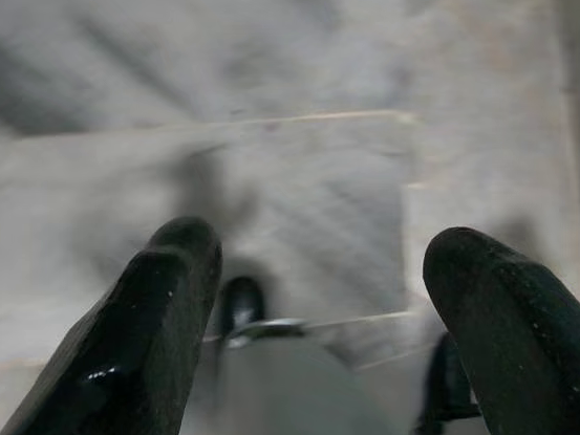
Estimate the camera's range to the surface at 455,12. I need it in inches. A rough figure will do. 29in
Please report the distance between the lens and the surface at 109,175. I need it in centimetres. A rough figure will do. 63cm
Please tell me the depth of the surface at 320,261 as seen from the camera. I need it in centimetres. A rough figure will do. 65cm
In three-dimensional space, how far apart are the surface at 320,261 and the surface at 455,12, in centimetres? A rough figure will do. 51cm
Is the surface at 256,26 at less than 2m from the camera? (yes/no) Yes
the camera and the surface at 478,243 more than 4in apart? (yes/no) No
